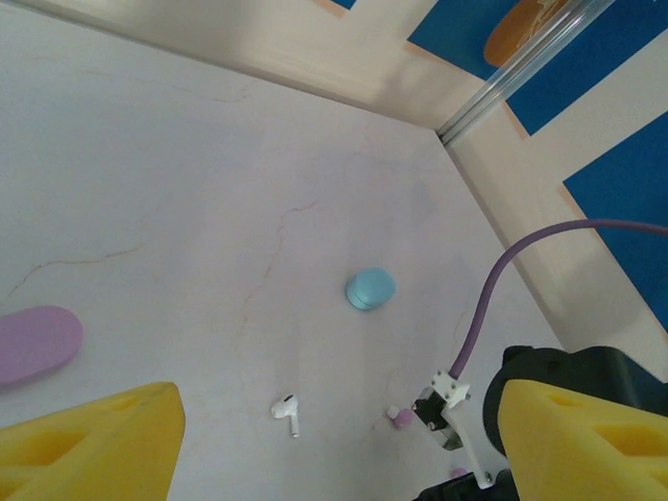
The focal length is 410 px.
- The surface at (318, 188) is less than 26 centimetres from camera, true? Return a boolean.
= False
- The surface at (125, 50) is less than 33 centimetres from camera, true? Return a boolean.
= False
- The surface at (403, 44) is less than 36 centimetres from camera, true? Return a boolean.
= False
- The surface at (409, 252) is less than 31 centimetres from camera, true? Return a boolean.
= False
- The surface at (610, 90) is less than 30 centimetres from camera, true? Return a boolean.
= False
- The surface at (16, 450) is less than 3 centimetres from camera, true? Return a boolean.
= False
